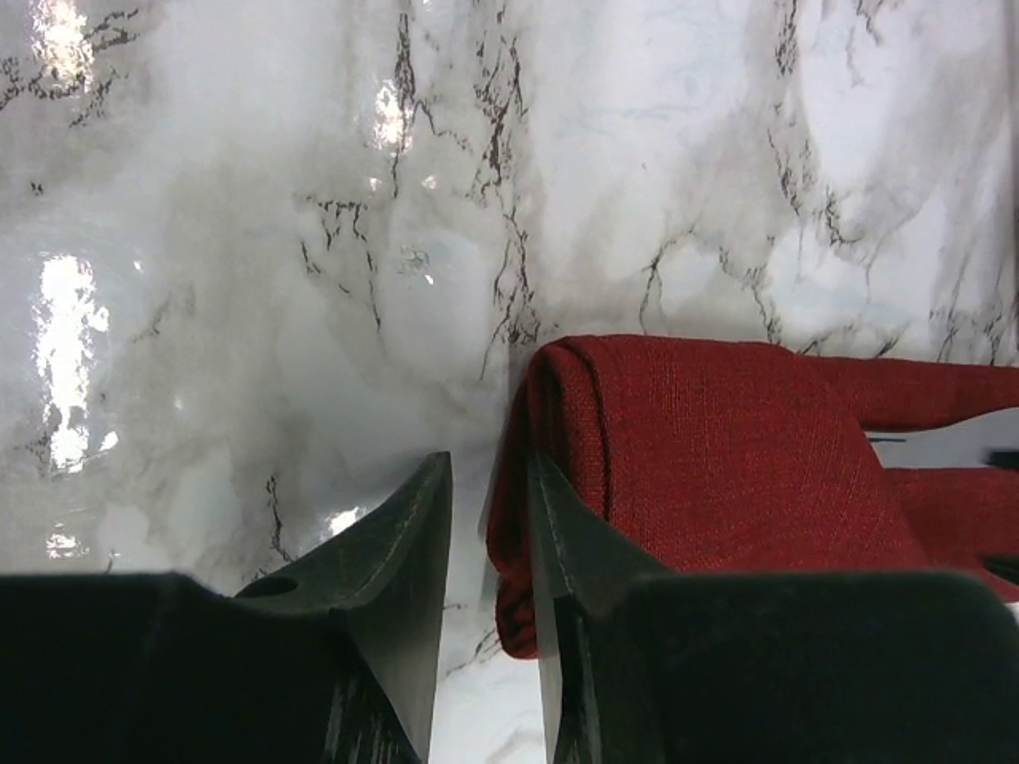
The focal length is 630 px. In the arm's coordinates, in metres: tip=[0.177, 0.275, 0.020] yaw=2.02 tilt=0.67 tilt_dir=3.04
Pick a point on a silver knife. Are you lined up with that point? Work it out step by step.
Silver knife: pixel (981, 441)
Going straight down, the gripper lands at: (476, 454)
Gap right in the picture ≈ 0.163 m
Gap up in the picture ≈ -0.016 m (measured in the arm's xy plane; from this camera angle, the point appears above the landing spot)
Picture right, in the arm's axes = (cos(yaw), sin(yaw)) = (cos(2.02), sin(2.02)) = (-0.434, 0.901)
Picture up, in the arm's axes = (-sin(yaw), cos(yaw)) = (-0.901, -0.434)
Move = gap right × picture right + gap up × picture up = 0.163 × (-0.434, 0.901) + (-0.016) × (-0.901, -0.434) = (-0.056, 0.154) m
New position = tip + move = (0.177, 0.275) + (-0.056, 0.154) = (0.121, 0.429) m
Length of the move = √((-0.056)² + 0.154²) = 0.164 m
Lined up (within 0.02 m)? 0.164 ≥ 0.02, so no
